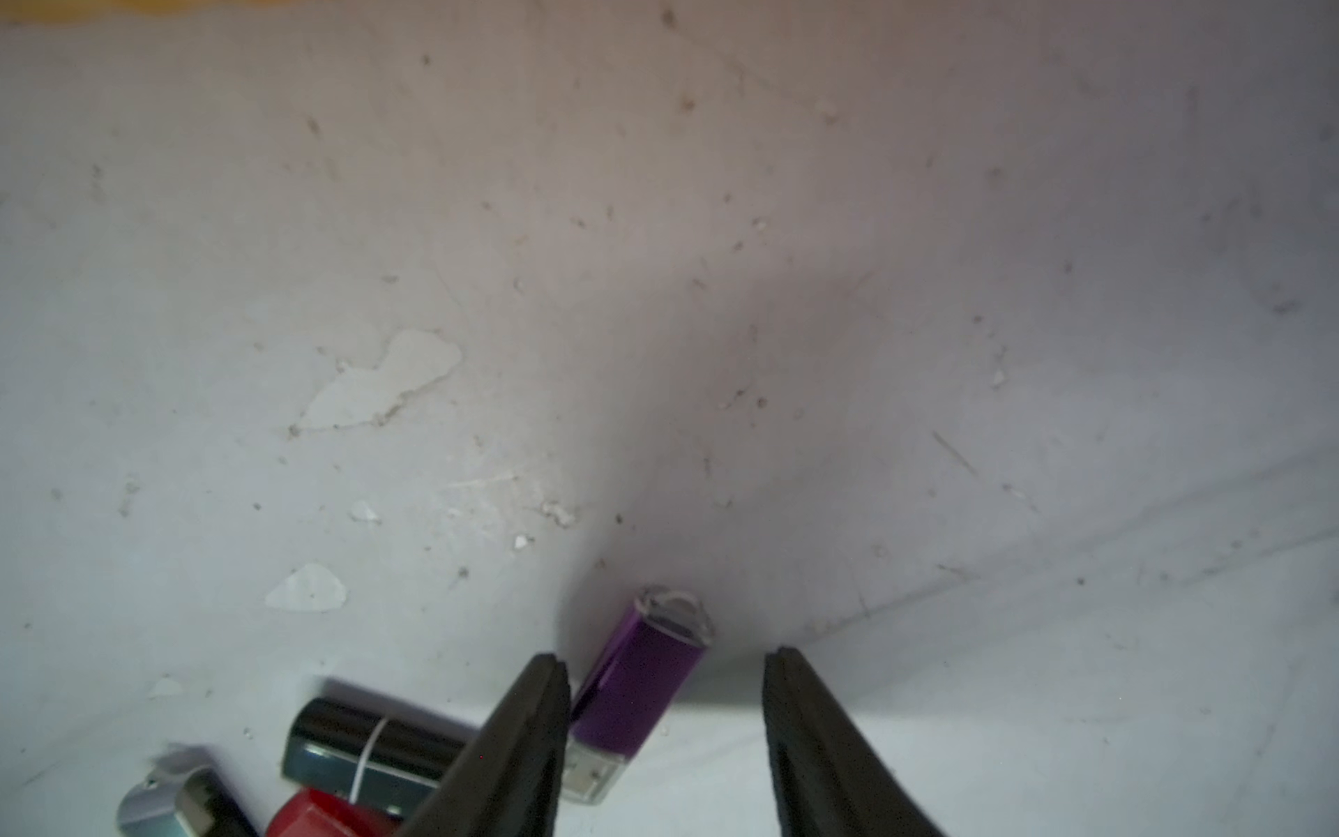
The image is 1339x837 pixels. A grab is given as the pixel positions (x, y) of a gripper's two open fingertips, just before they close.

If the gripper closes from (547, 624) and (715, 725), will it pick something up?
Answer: Yes

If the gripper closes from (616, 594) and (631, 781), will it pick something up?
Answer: No

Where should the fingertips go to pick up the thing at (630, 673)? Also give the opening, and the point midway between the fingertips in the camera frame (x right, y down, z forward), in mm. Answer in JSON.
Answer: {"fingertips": [[539, 649], [696, 740]], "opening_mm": 40, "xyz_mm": [-9, 58, 102]}

